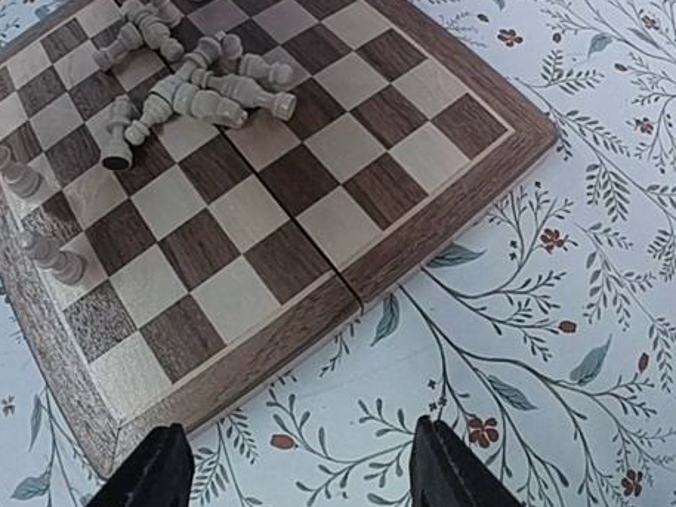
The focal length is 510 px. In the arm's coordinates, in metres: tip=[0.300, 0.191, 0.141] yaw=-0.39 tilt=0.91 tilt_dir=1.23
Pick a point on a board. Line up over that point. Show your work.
Board: pixel (303, 179)
Spot straight below the gripper: (318, 435)
Offset right in the image ~ -0.001 m
Offset up in the image ~ 0.118 m
Image right, in the arm's axes = (cos(yaw), sin(yaw)) = (cos(-0.39), sin(-0.39)) = (0.925, -0.380)
Image up, in the arm's axes = (-sin(yaw), cos(yaw)) = (0.380, 0.925)
Move = offset right * image right + offset up * image up = -0.001 * (0.925, -0.380) + 0.118 * (0.380, 0.925) = (0.044, 0.110) m
Goal = tip + move = (0.300, 0.191) + (0.044, 0.110) = (0.344, 0.301) m
Length of the move = sqrt(0.044**2 + 0.110**2) = 0.118 m
Lined up to begin with (within 0.02 m)? 0.118 >= 0.02, so no
